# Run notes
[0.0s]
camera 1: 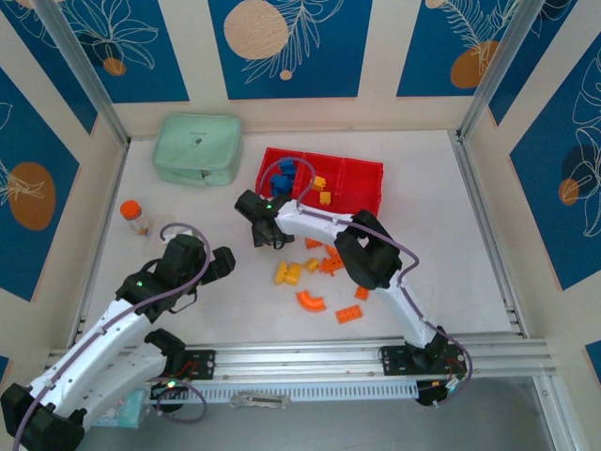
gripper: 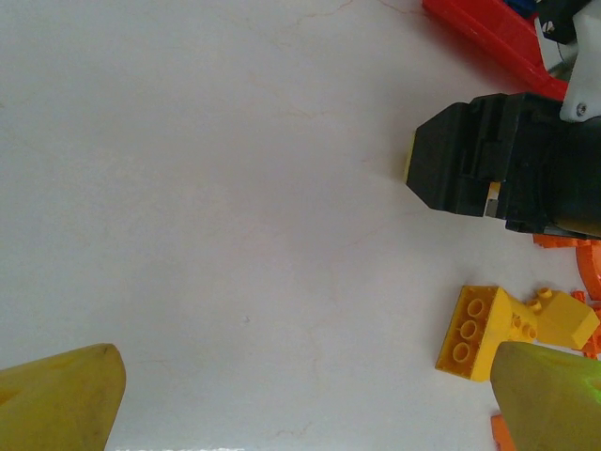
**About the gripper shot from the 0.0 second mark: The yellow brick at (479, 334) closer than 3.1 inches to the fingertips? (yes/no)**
No

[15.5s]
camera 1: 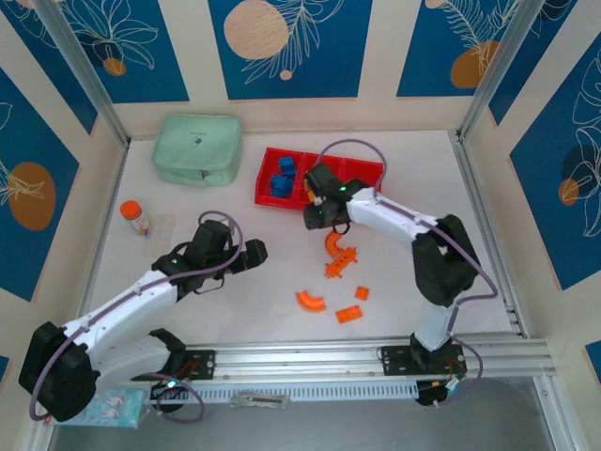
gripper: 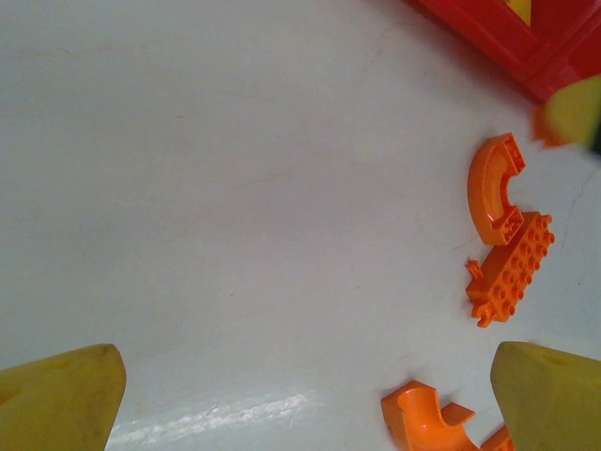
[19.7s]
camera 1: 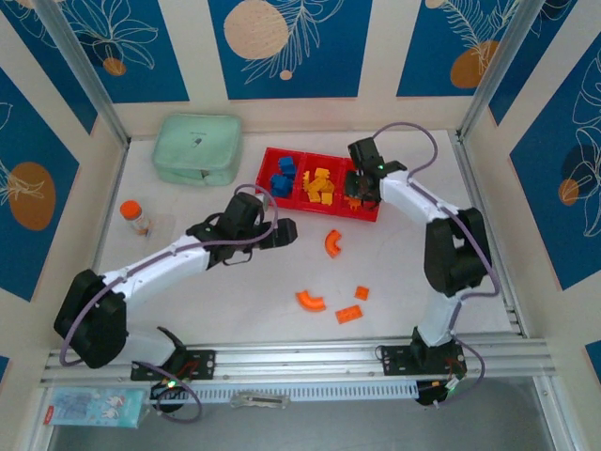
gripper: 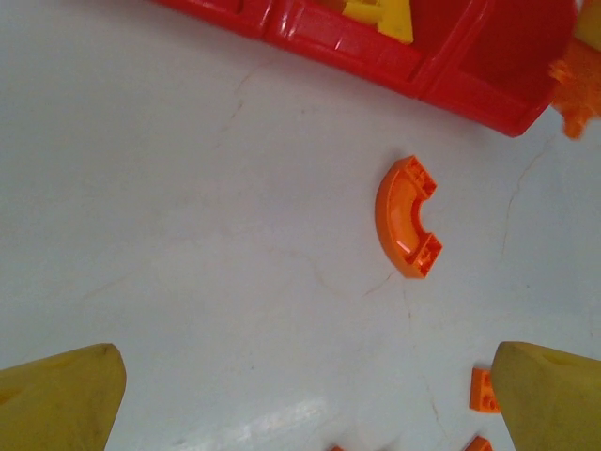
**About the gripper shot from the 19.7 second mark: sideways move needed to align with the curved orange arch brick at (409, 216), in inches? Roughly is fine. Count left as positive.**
-3

